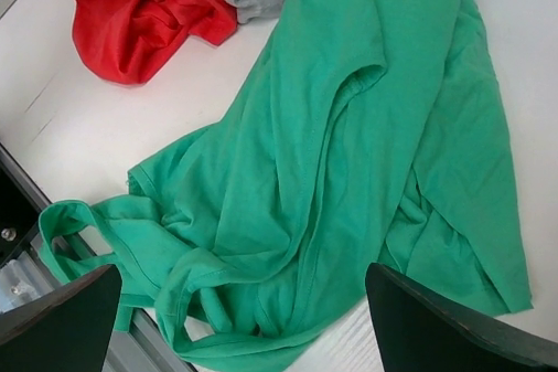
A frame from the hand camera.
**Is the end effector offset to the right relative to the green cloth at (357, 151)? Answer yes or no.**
no

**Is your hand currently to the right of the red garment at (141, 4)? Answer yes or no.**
yes

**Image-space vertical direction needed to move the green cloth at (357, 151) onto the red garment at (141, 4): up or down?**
up

